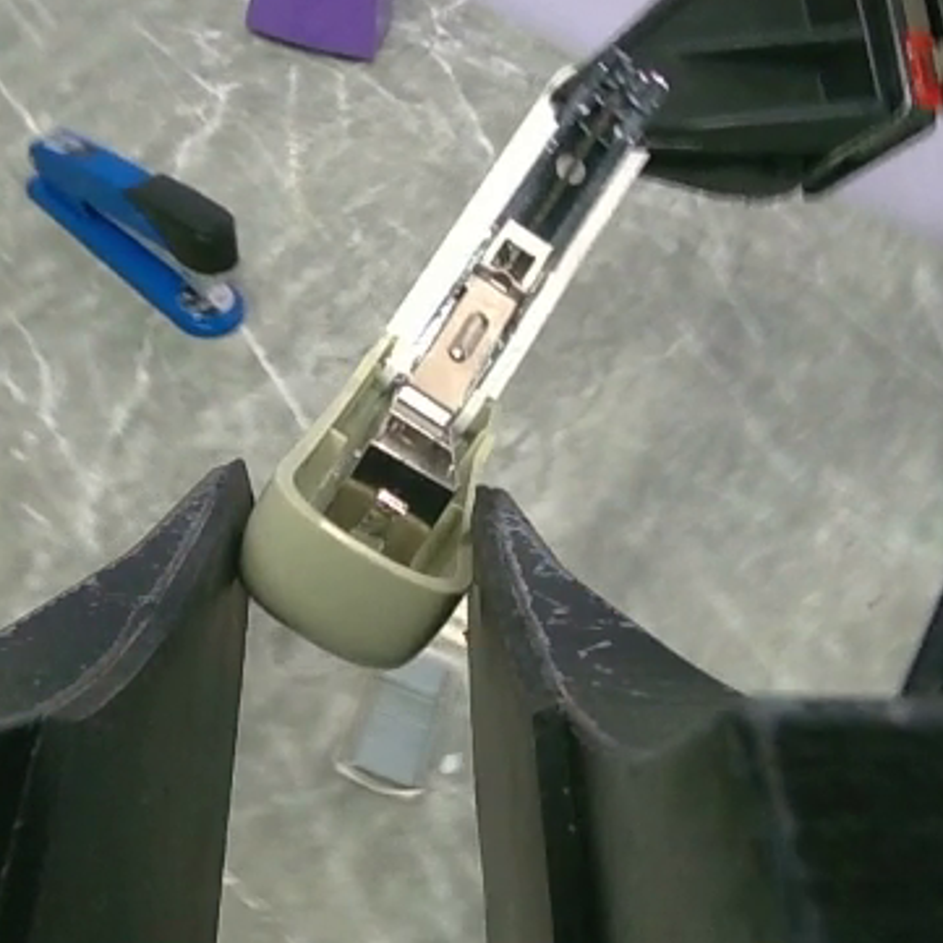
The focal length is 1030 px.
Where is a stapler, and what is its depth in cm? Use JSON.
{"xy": [163, 233], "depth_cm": 49.4}
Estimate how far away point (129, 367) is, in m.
0.49
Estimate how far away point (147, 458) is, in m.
0.46
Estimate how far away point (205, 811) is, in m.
0.11
